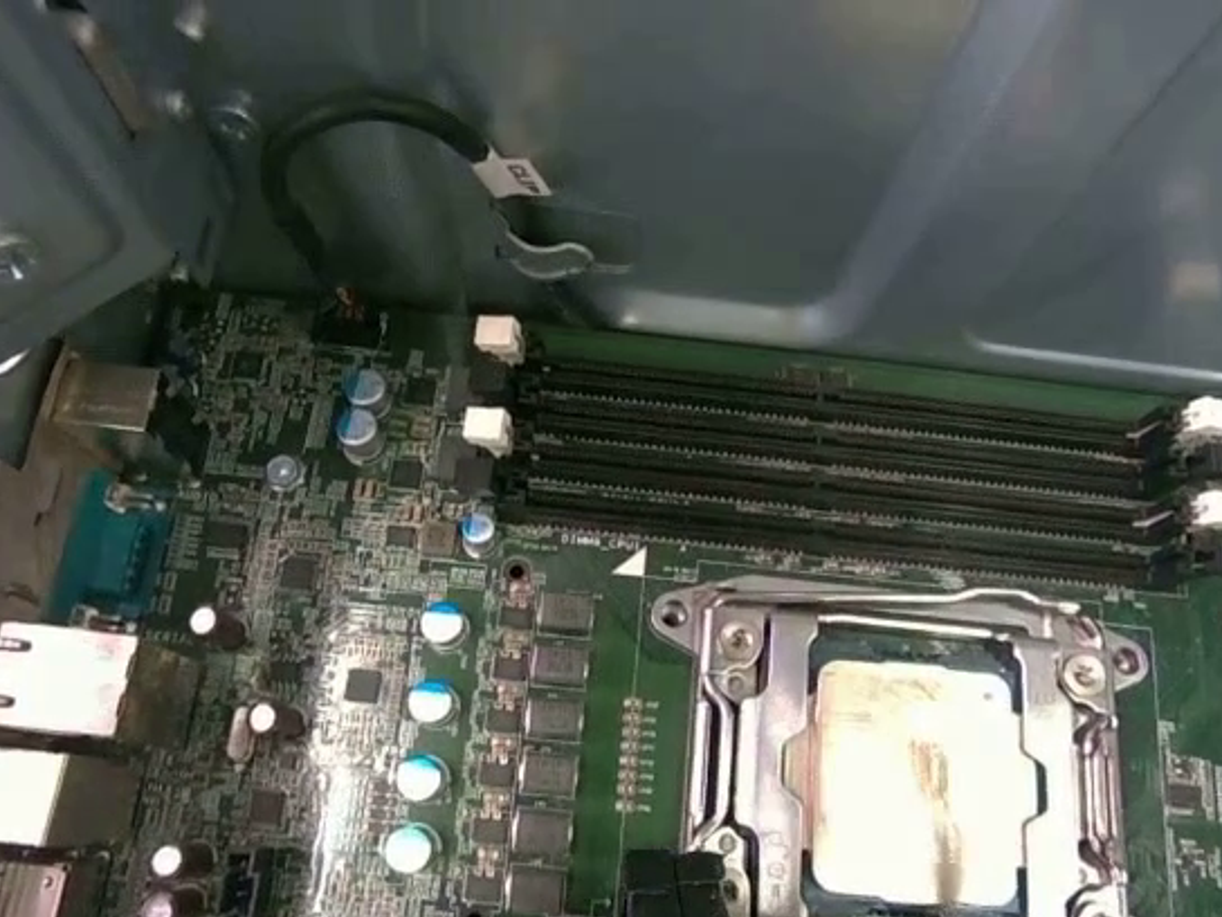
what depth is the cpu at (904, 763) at 16.7 cm
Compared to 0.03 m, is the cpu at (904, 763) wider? yes
